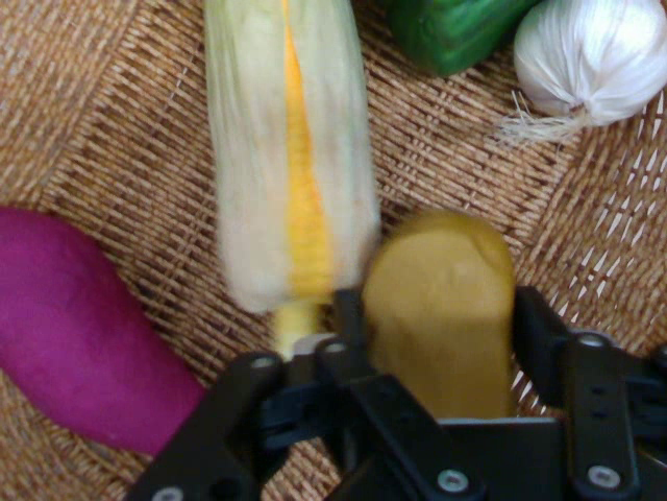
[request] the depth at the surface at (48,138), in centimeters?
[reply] Seen from the camera, the surface at (48,138) lies at a depth of 24.5 cm.
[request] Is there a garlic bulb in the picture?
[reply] Yes, there is a white garlic bulb.
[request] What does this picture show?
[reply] A black gripper reaches over a woven brown surface with an ear of corn, a garlic bulb, a purple vegetable, a green vegetable and a yellowish-brown potato-like item.
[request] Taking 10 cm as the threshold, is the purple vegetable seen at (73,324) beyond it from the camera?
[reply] yes
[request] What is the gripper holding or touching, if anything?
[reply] A yellowish-brown, potato-like item between its fingers
